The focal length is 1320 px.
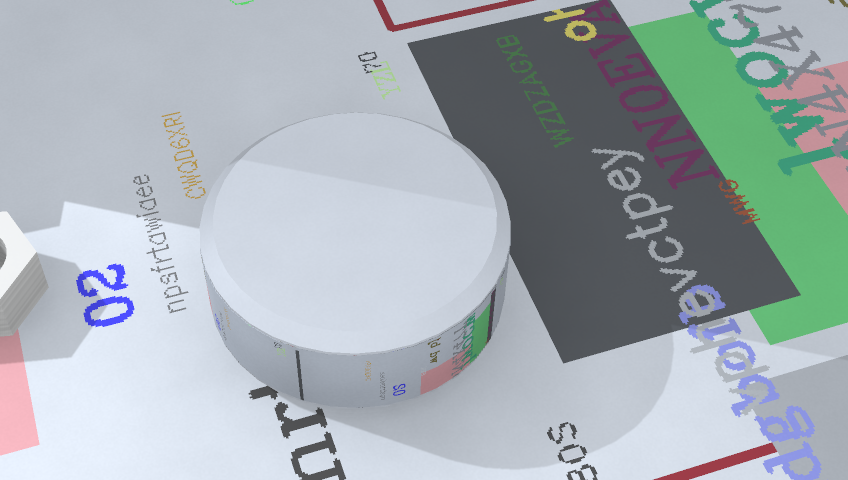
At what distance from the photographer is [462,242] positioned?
0.352 m

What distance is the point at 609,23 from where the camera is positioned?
0.459m

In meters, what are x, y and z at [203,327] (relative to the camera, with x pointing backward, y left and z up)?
(-0.376, 0.063, -0.025)

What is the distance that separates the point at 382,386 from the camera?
347 millimetres

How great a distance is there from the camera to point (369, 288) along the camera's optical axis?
0.342 metres

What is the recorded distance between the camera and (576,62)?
44.7cm

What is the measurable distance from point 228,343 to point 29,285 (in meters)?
0.061

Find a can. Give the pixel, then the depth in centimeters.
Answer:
(356, 259), 34.8 centimeters

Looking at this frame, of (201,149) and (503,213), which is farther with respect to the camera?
(201,149)

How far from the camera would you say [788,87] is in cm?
44.1

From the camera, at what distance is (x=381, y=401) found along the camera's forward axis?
0.353 m

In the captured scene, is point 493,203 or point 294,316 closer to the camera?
point 294,316

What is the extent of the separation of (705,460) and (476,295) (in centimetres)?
7.6

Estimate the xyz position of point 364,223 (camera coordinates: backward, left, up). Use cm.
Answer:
(-35.6, 1.6, 0.4)

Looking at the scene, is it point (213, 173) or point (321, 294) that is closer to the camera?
point (321, 294)

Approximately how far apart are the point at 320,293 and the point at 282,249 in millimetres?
18

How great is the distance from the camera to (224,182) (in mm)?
364

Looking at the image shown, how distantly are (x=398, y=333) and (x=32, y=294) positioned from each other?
0.113 m
